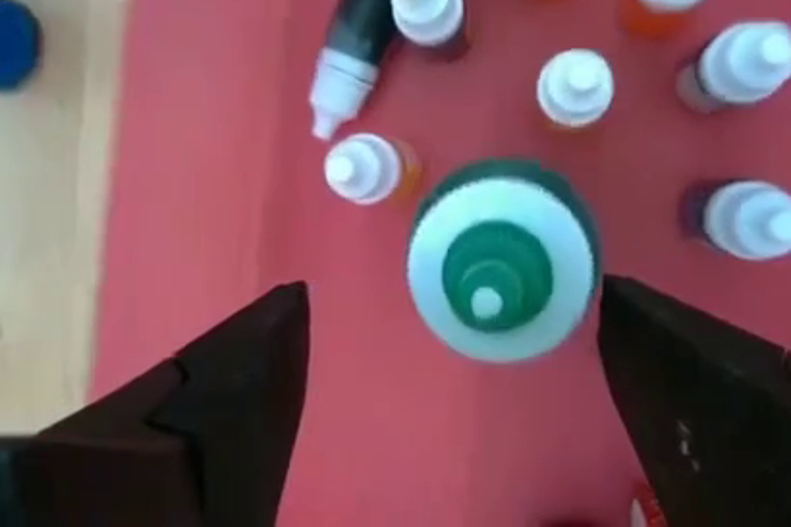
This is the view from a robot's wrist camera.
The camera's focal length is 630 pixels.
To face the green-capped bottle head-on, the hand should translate 0.5 centimeters to the right and 1.8 centimeters up.
